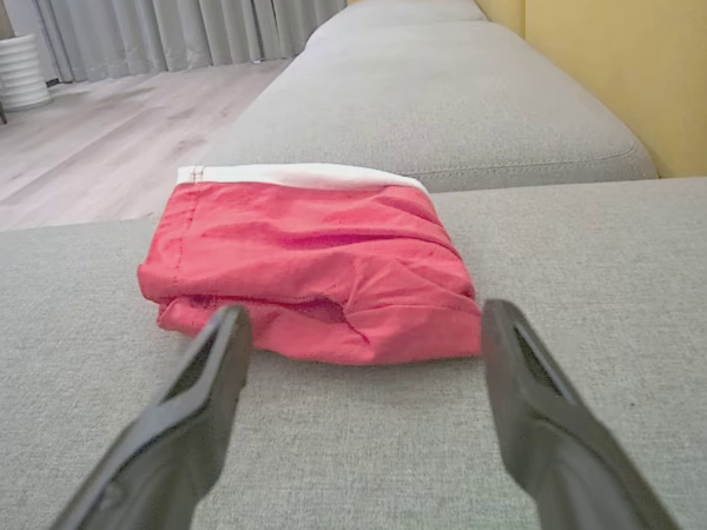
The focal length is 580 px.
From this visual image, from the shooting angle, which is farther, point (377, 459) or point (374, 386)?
point (374, 386)

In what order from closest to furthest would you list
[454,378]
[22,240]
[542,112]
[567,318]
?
1. [454,378]
2. [567,318]
3. [22,240]
4. [542,112]

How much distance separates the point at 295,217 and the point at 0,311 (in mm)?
195

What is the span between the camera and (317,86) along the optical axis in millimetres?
922

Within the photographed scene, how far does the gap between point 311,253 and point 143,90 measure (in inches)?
130.13

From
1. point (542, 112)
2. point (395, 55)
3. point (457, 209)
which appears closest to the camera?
point (457, 209)

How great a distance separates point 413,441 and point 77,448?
14.3 centimetres

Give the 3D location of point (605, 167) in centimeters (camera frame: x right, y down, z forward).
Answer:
(27.4, -10.6, 63.2)

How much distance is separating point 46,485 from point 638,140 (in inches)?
26.17

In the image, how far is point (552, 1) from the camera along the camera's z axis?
1.19 metres

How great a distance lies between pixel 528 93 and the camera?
0.79 metres

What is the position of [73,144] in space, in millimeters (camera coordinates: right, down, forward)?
(-1111, -480, 2321)

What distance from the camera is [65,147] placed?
2300 millimetres

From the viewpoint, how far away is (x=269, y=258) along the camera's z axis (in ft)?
0.86

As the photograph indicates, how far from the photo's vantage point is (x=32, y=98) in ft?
10.28

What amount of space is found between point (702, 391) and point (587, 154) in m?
0.45

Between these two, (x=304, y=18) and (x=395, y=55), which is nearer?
(x=395, y=55)

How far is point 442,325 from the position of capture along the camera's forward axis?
9.70 inches

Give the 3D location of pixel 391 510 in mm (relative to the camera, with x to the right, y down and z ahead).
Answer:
(14, 88, 208)

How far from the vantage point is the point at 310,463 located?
0.742 ft

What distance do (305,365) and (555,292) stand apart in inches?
5.38

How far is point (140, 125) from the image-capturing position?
2485mm

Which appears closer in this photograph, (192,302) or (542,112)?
(192,302)
